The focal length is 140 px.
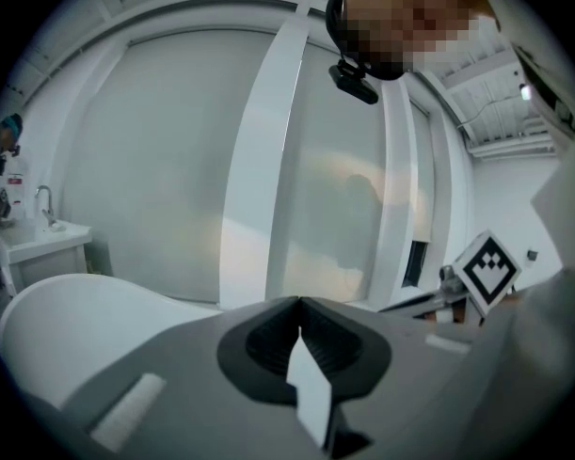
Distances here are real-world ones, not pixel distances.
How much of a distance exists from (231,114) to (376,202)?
108.9 centimetres

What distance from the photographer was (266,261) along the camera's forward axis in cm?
59.7

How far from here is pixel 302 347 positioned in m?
0.57

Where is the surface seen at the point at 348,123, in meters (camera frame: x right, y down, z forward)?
(0.412, -0.734, 0.783)

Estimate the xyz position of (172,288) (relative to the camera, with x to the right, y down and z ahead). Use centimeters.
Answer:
(-64.5, 32.7, 64.7)

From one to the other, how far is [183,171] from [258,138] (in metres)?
0.43

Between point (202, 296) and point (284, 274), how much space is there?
1.590ft

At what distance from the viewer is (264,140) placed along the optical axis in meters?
0.54

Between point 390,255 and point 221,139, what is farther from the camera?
point 390,255

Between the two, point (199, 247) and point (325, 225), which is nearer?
point (199, 247)

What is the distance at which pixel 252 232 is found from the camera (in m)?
0.57

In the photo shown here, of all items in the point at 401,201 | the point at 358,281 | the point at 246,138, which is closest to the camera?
the point at 246,138

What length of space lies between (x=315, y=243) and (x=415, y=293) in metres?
1.34

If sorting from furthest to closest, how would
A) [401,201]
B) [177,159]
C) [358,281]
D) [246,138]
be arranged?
[358,281]
[401,201]
[177,159]
[246,138]

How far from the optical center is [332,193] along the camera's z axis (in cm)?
81.0

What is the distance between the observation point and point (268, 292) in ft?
2.58

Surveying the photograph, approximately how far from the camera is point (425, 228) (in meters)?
1.08

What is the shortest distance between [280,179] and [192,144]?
511 mm

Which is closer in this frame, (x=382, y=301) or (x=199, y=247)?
(x=199, y=247)

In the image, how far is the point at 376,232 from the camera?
932 millimetres

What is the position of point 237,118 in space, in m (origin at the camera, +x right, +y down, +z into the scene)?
(-0.278, -0.606, 0.630)

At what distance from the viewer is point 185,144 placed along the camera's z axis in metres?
0.59

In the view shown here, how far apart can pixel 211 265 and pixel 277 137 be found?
2.292 feet
